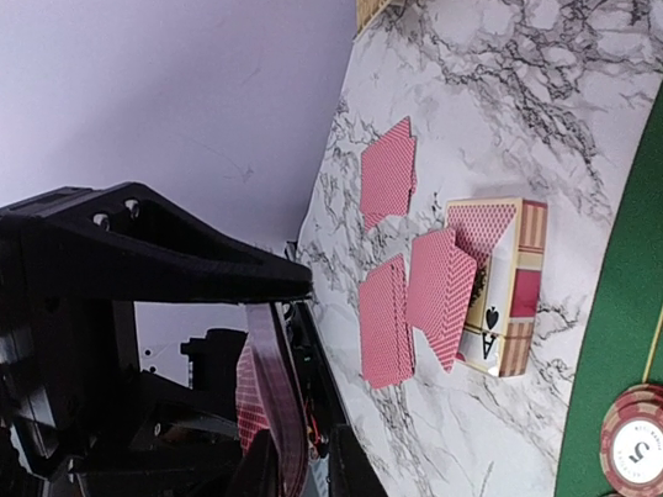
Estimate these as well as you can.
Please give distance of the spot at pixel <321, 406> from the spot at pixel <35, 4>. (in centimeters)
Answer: Approximately 56.9 centimeters
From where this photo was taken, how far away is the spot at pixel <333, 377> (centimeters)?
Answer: Approximately 43.4 centimeters
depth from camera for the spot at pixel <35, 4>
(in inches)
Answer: Approximately 13.9 inches
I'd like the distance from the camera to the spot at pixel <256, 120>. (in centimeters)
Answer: Approximately 52.5 centimeters
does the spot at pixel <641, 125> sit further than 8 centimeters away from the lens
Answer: Yes
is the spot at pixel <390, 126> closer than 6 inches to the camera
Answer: No
